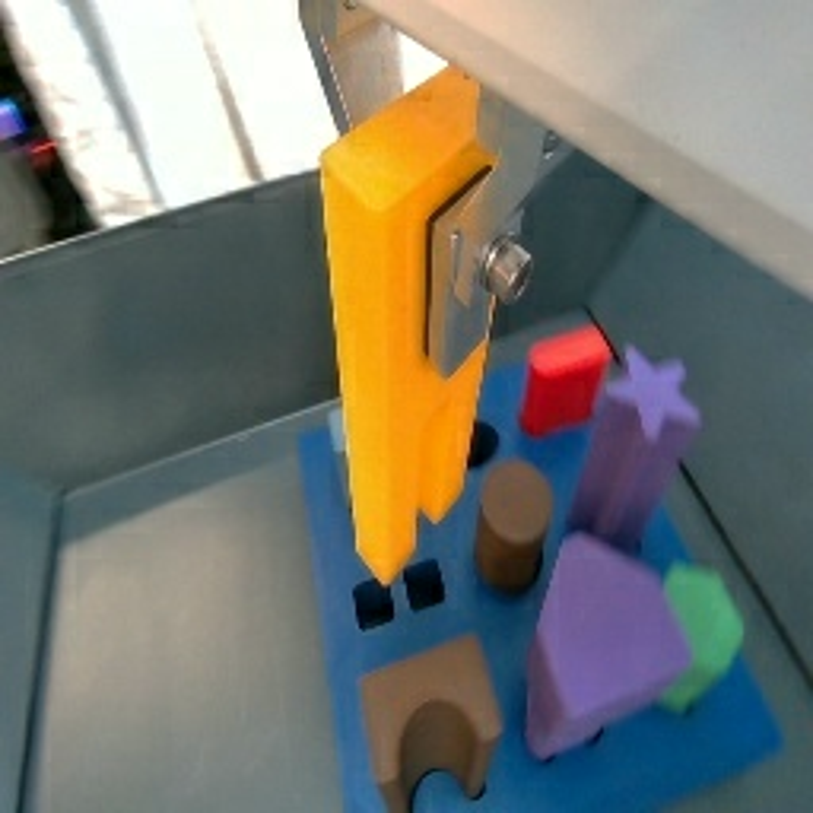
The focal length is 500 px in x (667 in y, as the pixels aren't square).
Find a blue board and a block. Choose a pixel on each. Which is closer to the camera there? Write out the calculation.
Blue board: pixel (649, 760), depth ≈ 25.8 cm
Block: pixel (608, 643), depth ≈ 18.9 cm
Comparison: 18.9 < 25.8
Closer: block
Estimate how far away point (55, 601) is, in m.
0.371
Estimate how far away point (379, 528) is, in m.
0.204
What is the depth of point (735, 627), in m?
0.236
